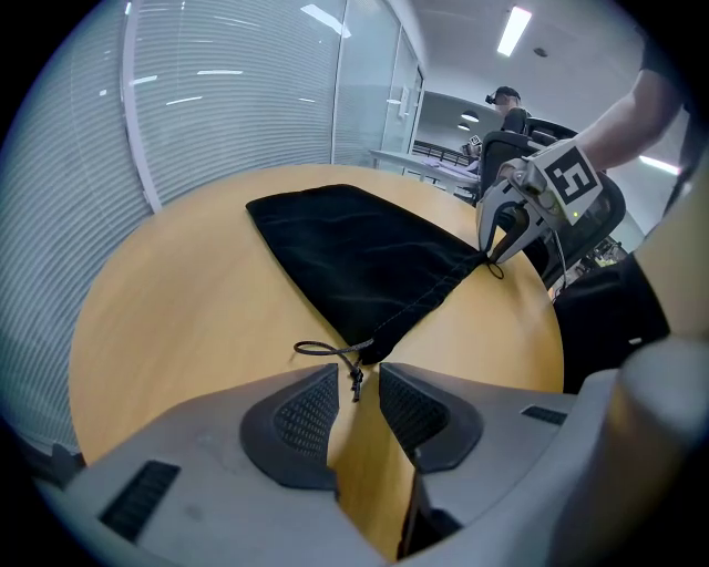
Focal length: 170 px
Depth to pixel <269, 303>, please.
Approximately 13.5 cm.
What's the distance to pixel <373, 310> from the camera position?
Its depth is about 13.2 cm.
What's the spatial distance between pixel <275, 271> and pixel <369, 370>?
I get 12.8 cm.
